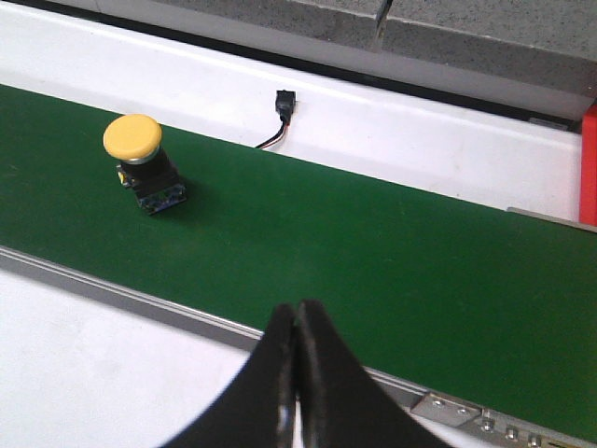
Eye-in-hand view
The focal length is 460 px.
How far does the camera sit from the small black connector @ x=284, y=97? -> The z-distance from the camera to the small black connector @ x=284, y=97 is 498 millimeters.
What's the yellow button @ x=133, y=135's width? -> Width-wise, the yellow button @ x=133, y=135 comes in at 37 millimeters.
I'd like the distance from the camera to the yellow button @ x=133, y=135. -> The depth of the yellow button @ x=133, y=135 is 302 millimeters.
